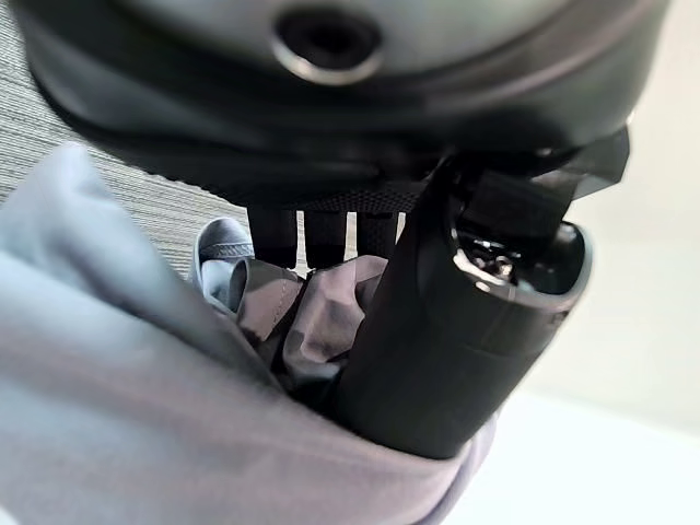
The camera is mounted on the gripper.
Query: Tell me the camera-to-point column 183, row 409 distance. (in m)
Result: 0.080 meters
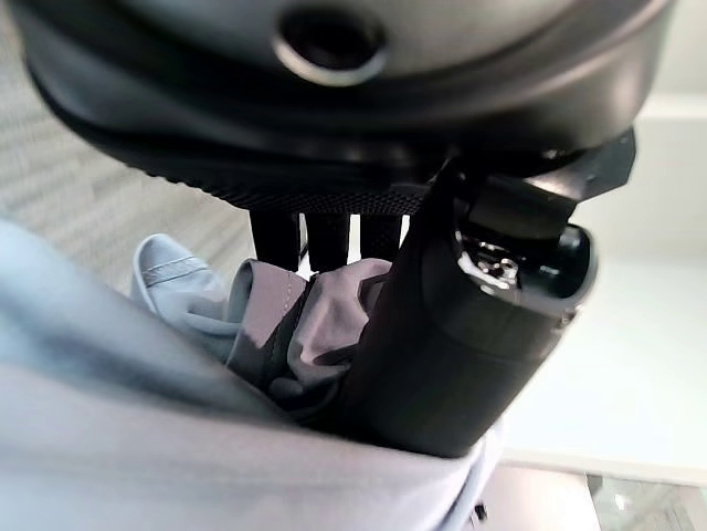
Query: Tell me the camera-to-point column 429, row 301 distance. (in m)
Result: 0.061 meters
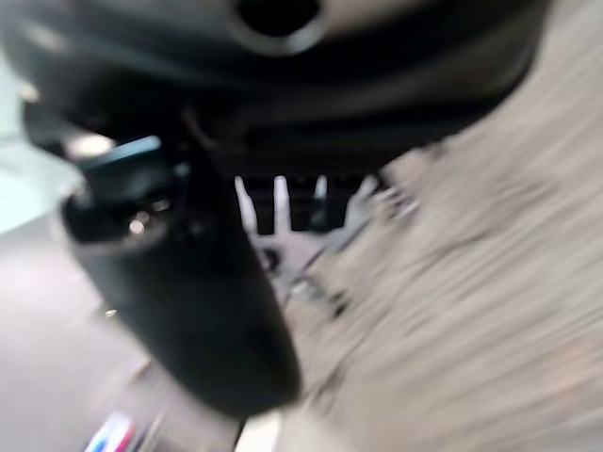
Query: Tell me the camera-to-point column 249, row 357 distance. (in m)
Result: 0.085 meters
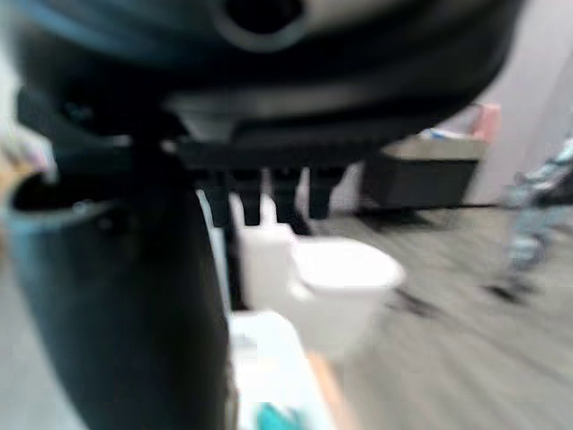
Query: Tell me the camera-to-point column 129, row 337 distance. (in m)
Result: 0.070 meters
